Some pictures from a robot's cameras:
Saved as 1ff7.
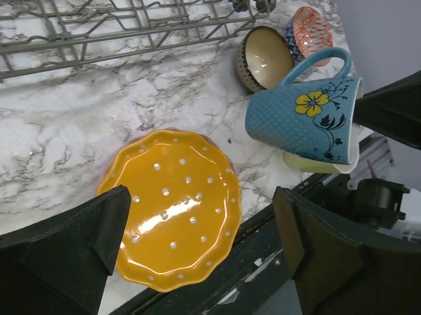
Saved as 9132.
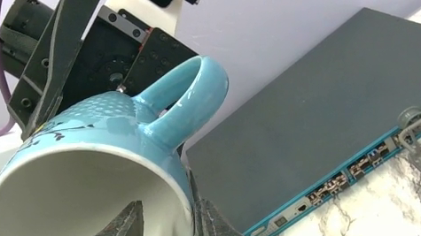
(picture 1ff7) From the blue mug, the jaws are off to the left as seen in the photo.
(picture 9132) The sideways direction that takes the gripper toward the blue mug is left.
